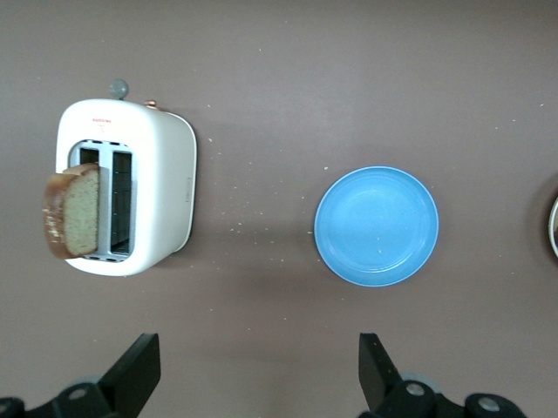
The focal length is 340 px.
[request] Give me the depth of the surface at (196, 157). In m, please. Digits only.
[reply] 0.551
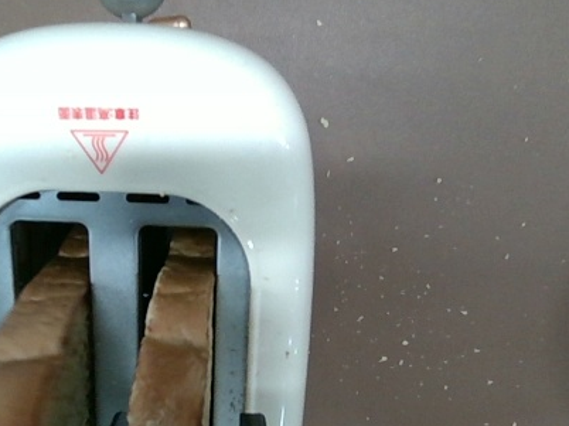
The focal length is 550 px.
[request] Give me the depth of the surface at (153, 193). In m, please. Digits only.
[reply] 0.164
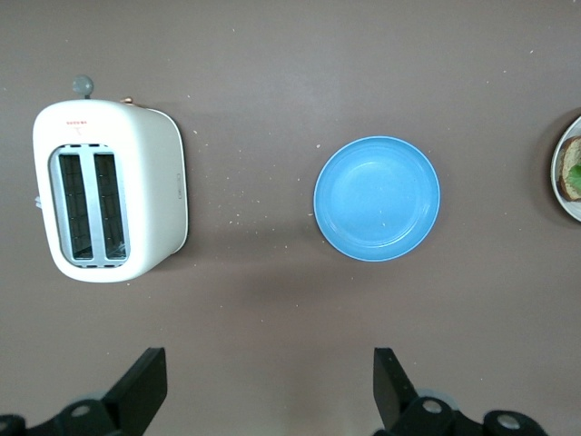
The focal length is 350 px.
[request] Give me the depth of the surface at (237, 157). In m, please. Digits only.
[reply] 0.563
